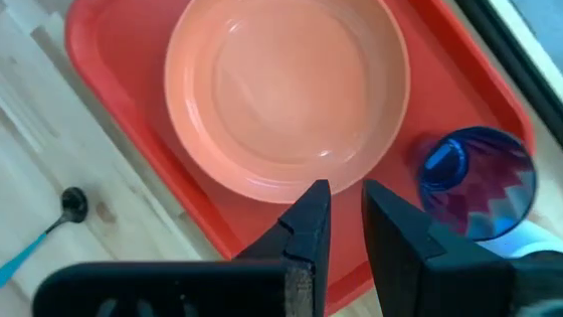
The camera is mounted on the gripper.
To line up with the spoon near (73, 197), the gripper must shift left.
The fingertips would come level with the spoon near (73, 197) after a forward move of 23 cm.
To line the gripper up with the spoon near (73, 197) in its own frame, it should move 30 cm to the left and 14 cm down.
